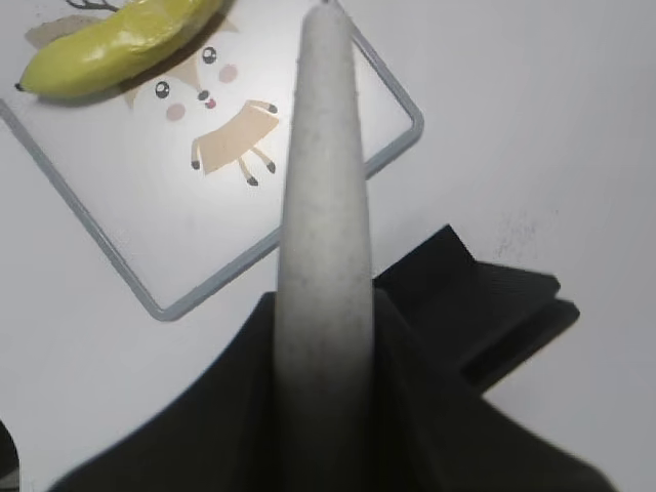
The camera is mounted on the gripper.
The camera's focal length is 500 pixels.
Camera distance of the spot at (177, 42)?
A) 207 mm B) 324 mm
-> B) 324 mm
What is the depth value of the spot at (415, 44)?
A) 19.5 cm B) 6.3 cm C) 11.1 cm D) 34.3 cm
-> D) 34.3 cm
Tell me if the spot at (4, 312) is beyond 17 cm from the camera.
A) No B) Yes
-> B) Yes
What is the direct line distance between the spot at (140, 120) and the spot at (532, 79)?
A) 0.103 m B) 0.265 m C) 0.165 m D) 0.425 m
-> B) 0.265 m
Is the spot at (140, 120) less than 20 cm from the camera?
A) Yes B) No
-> B) No
